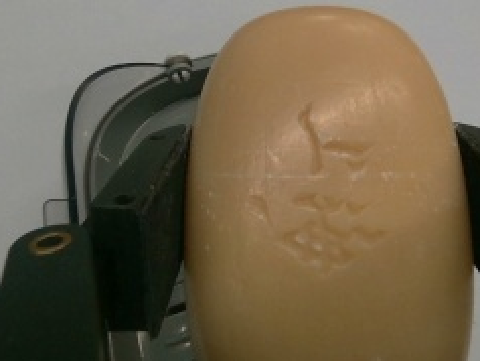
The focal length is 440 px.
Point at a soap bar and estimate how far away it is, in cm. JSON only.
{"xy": [329, 256], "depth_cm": 7.4}
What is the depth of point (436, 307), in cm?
7.4
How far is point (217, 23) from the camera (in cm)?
23.6
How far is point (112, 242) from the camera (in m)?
0.066
